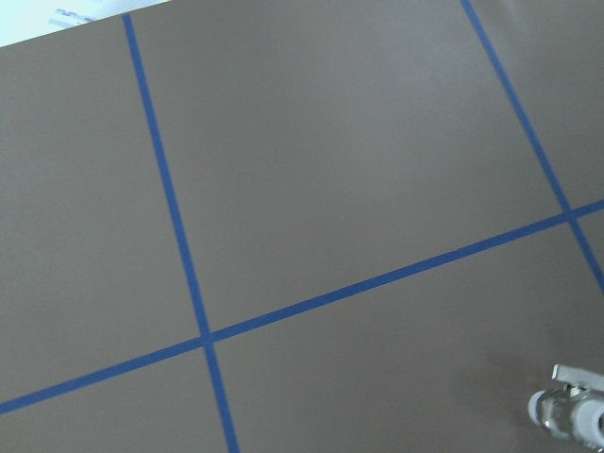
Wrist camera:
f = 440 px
What distance separates point (183, 126) from the camera? In centimeters, please. Answer: About 49.5 cm
How long would a straight line from point (461, 86) to point (183, 126) be? In centimeters, please. Answer: About 32.6 cm
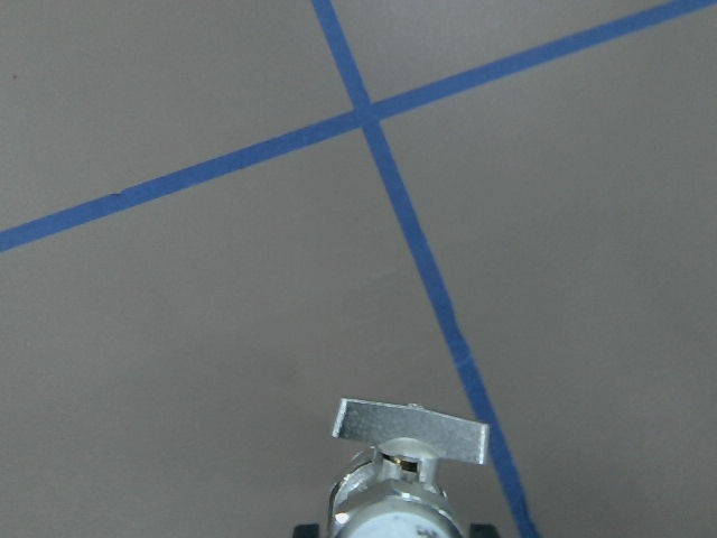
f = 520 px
What distance separates point (319, 519) from the camera? In centimeters, please. Answer: About 26.9 cm
How long would a straight line from point (147, 74) to point (319, 519) be? In centimeters, please. Answer: About 25.5 cm
